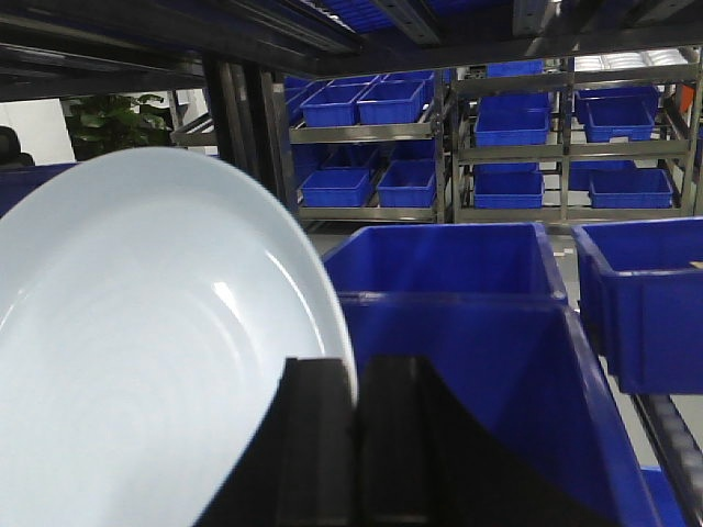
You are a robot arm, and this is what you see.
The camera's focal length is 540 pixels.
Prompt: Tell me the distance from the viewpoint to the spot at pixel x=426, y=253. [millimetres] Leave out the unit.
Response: 1145

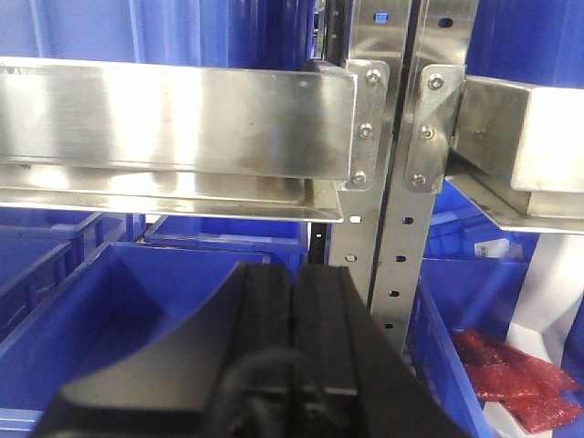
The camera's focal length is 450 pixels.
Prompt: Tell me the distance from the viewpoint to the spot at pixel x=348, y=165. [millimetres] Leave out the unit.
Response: 306

